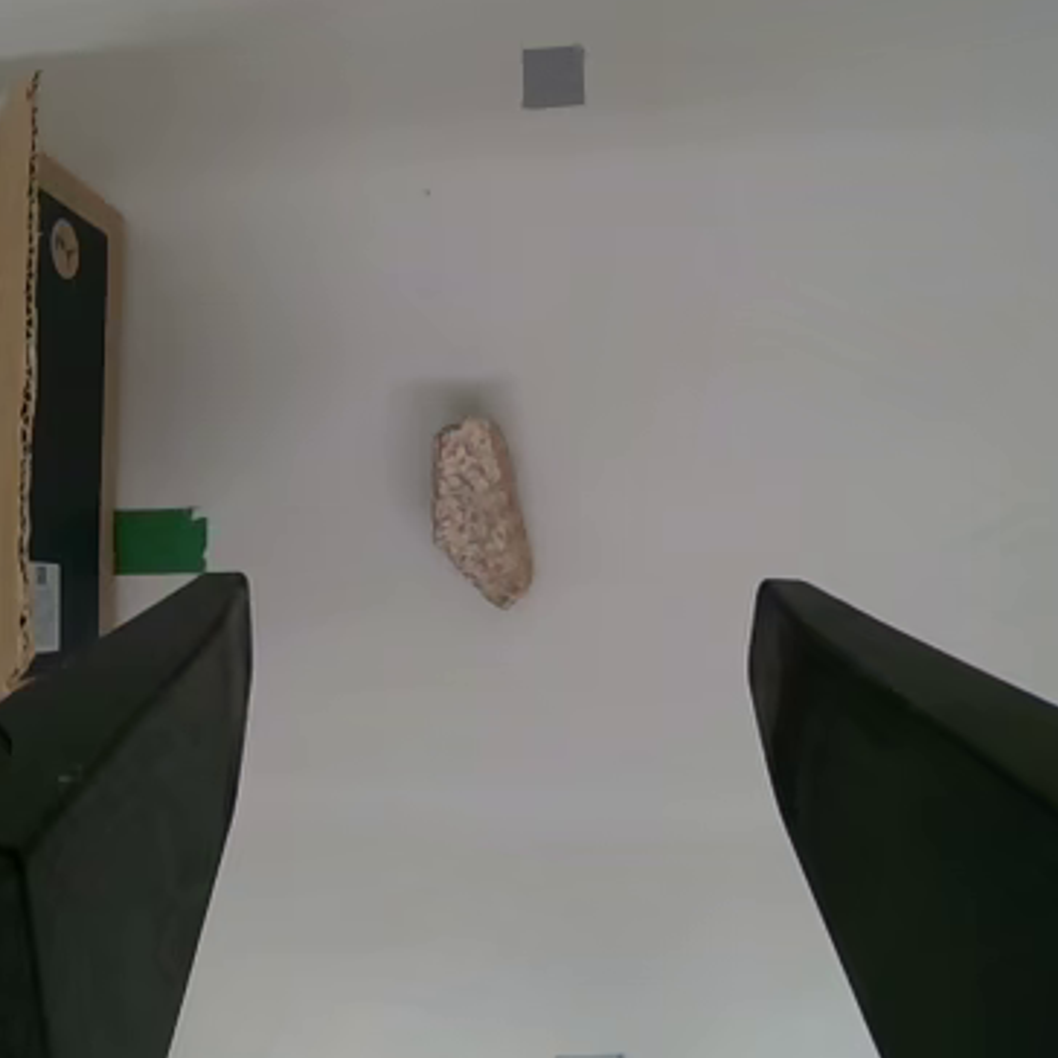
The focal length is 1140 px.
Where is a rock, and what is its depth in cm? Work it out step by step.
Position in the image: (483, 542)
Endpoints: (457, 424), (495, 603)
Apparent size = sqrt((495 - 457)^2 + (603 - 424)^2) = 183 px
Physical size: about 6.6 cm
Distance from the camera = focal length * physical size / apparent size = 1140 * 6.6 / 183 = 41.1 cm
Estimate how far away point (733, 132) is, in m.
0.440
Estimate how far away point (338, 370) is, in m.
0.452
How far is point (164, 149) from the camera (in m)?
0.478
